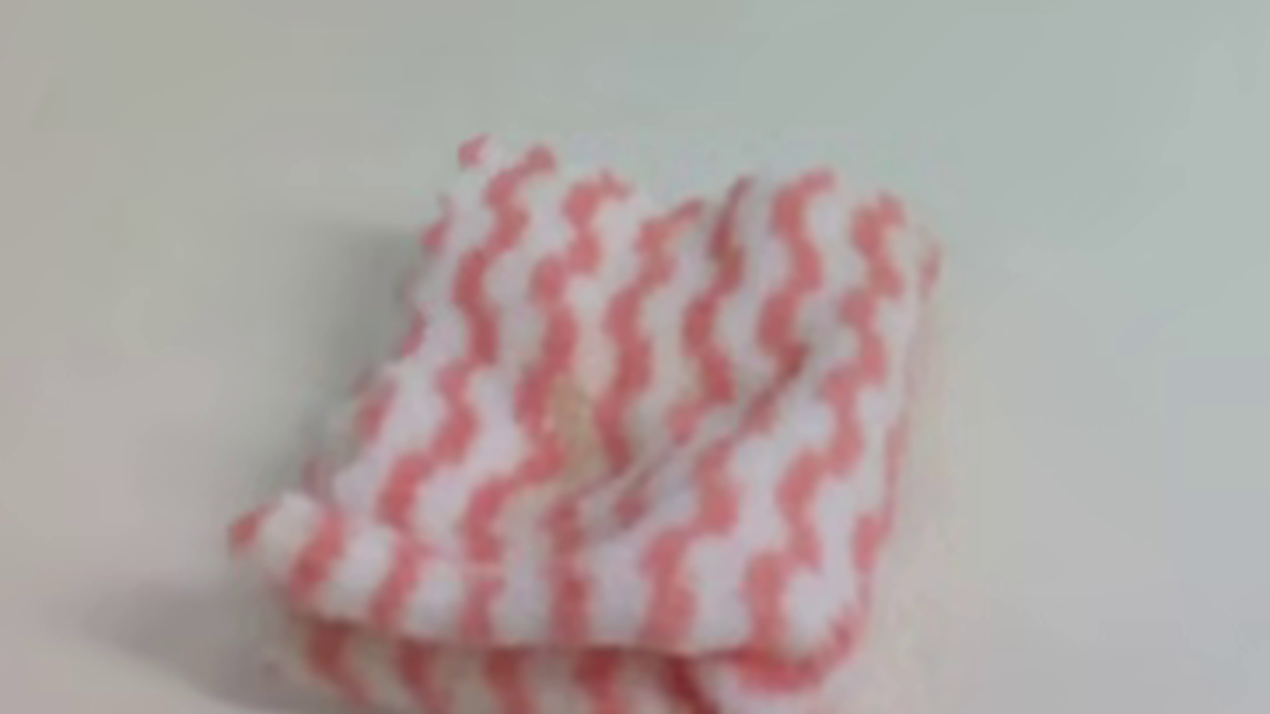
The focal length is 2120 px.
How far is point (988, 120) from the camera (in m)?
0.452
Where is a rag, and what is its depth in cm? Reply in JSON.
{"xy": [607, 463], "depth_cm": 33.0}
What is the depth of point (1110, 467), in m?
0.368
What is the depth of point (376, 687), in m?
0.315
